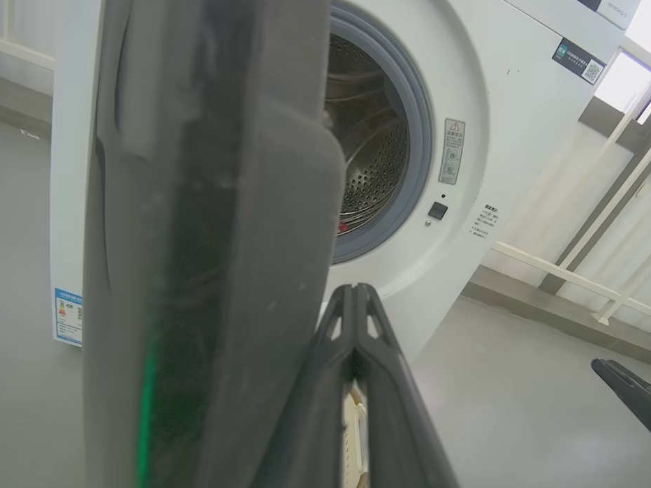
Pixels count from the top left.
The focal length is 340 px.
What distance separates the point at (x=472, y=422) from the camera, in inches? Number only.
30.6

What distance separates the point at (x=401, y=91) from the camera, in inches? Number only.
15.4

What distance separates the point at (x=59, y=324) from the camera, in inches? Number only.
22.6

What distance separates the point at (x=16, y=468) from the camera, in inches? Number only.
17.4

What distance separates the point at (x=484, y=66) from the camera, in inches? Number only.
14.3

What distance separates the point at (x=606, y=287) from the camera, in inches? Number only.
58.1

